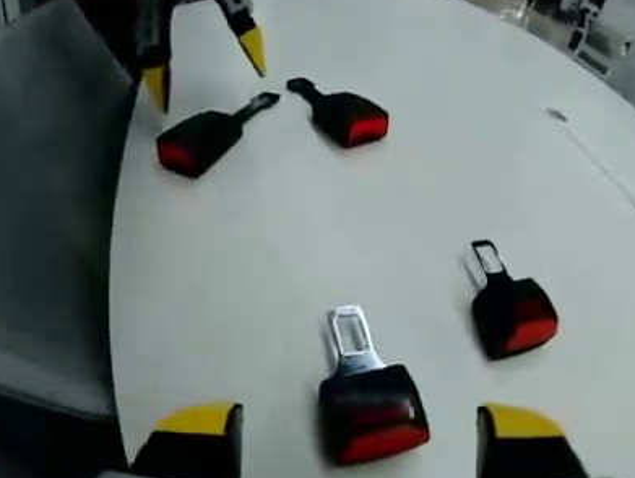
By my estimate, the surface at (452, 374) is 7 in from the camera.
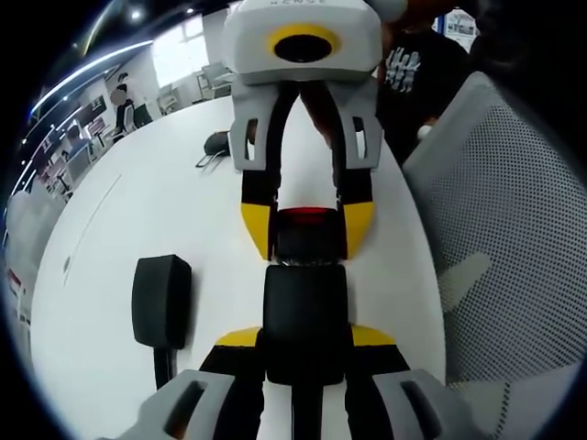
By my estimate, the surface at (171, 151) is 12 in from the camera.
